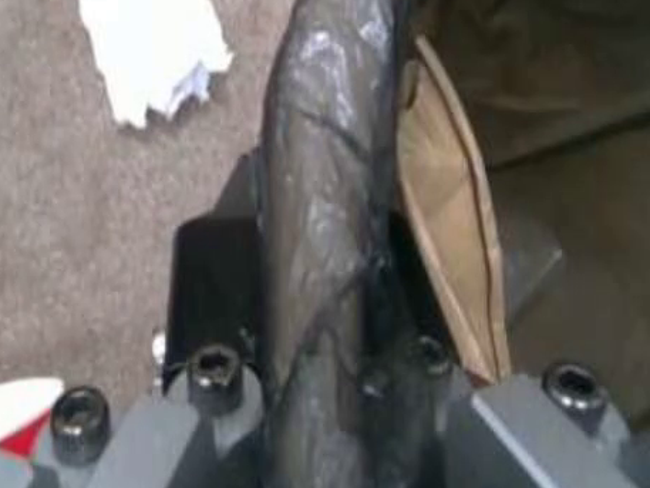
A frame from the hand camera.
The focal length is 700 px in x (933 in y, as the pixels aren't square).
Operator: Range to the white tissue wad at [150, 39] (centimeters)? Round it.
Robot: It's about 47 centimeters away.
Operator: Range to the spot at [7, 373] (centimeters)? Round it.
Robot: It's about 40 centimeters away.
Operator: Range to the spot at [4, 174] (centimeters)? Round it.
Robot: It's about 44 centimeters away.
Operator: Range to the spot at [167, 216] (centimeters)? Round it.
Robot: It's about 46 centimeters away.
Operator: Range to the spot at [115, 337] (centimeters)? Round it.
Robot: It's about 42 centimeters away.
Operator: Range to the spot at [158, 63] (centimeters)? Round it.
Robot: It's about 46 centimeters away.
